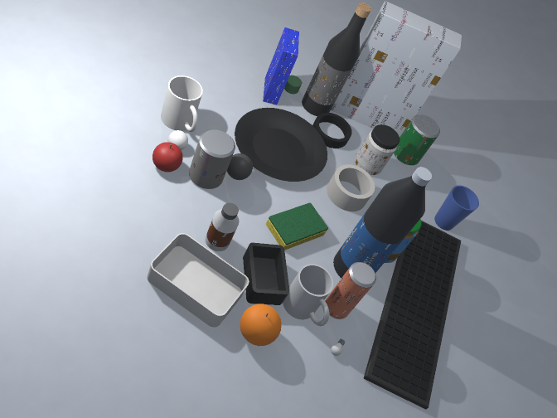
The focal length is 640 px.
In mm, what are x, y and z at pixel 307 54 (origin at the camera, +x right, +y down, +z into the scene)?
(77, -416, 1719)

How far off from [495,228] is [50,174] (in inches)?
39.99

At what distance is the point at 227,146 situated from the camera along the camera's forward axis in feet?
4.179

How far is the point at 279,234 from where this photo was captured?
4.240 feet

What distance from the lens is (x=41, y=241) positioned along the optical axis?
1.146m

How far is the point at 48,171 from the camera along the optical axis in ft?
4.068

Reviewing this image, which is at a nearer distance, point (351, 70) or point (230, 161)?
point (230, 161)

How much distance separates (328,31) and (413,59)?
43.1 centimetres

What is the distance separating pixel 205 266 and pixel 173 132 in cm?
31.3

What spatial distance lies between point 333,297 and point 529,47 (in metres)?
1.357

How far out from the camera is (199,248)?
120.2 centimetres

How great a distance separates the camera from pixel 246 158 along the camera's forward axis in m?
1.345

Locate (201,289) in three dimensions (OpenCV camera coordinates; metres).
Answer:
(-0.144, 0.150, 1.186)

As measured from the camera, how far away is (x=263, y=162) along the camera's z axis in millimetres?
1427

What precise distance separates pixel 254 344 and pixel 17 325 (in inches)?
15.56

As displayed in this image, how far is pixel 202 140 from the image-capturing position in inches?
49.69

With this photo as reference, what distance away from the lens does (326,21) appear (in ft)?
6.031

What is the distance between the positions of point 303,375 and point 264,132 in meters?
0.588

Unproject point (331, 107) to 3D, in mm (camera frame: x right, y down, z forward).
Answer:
(132, -252, 1584)
